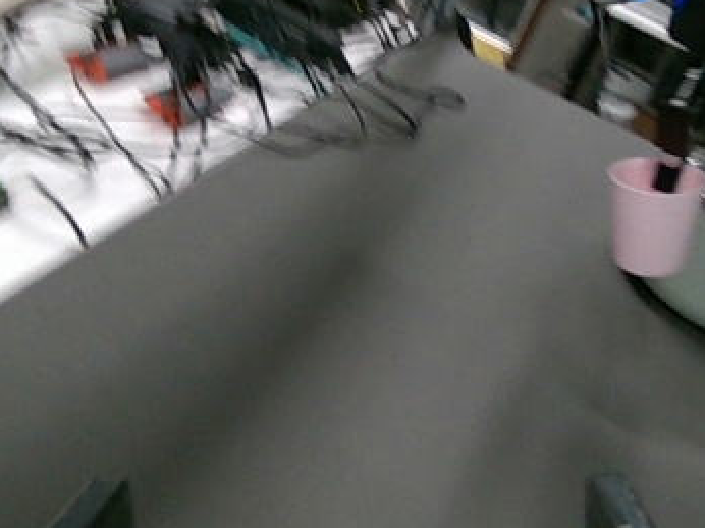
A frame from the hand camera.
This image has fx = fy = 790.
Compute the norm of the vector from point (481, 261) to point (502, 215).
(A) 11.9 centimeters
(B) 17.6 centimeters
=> A
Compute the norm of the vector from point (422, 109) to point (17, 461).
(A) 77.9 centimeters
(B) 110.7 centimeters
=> A
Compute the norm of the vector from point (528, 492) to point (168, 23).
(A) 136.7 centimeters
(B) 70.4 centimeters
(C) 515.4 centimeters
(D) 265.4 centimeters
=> B
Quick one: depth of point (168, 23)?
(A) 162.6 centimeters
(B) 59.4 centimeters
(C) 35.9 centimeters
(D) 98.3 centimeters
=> D
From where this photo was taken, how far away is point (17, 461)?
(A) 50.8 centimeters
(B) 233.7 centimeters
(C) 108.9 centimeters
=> A
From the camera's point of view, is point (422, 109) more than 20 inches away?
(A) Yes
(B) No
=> A
